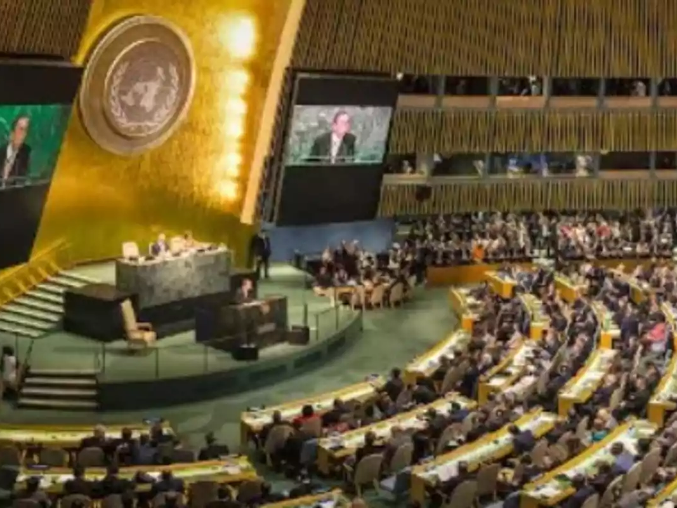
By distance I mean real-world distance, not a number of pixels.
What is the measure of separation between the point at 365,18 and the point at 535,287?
726cm

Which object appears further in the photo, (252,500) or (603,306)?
(603,306)

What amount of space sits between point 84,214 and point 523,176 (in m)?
12.8

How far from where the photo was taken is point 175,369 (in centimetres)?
2261

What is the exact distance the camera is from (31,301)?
84.4 feet

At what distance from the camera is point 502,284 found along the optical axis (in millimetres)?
29452

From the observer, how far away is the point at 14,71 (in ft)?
69.7

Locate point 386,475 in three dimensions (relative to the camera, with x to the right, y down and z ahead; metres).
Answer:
(0.65, 3.00, 17.40)

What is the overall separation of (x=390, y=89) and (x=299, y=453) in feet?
44.9

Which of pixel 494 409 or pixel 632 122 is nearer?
pixel 494 409

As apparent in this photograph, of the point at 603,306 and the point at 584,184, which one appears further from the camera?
the point at 584,184

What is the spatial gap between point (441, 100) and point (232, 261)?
7.53 metres

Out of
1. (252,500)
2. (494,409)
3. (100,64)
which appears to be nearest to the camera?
(252,500)

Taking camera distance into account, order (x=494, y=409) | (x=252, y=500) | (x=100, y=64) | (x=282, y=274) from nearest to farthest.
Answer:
(x=252, y=500)
(x=494, y=409)
(x=100, y=64)
(x=282, y=274)

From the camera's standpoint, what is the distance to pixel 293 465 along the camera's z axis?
59.8 feet

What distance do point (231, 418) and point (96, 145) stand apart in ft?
27.0

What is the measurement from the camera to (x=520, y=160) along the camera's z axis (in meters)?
35.2

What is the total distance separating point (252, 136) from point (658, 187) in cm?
1256

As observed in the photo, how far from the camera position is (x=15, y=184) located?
2245 centimetres

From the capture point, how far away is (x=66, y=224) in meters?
27.2

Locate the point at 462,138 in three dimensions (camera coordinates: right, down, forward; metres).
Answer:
(3.26, -3.02, 33.60)

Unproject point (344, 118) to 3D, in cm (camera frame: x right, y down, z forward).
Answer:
(13, -307, 2905)

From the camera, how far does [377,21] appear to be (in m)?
29.6
